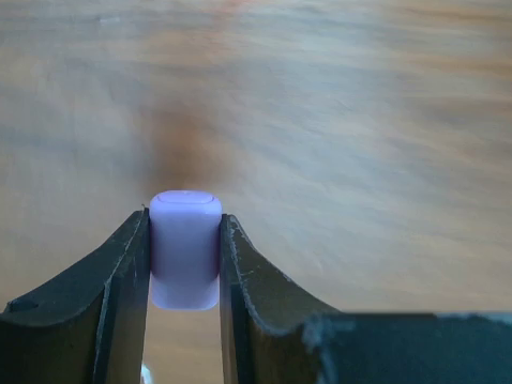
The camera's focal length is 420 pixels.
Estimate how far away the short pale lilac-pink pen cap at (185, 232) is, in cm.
14.0
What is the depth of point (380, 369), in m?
0.031
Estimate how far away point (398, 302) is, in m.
0.224
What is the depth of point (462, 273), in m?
0.221
